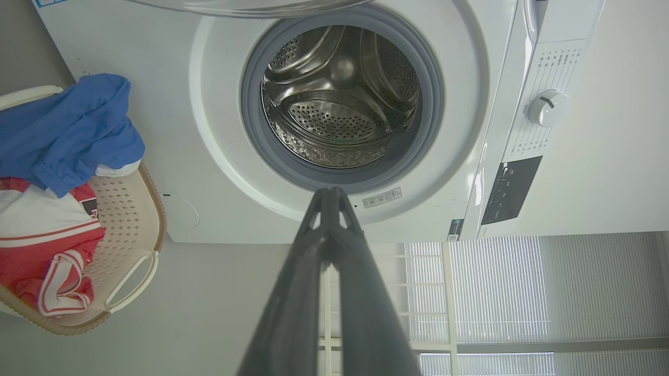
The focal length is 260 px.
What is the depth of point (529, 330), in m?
1.58
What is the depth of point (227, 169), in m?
0.52
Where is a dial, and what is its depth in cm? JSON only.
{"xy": [549, 106], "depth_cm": 40.4}
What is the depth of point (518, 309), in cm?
163.1
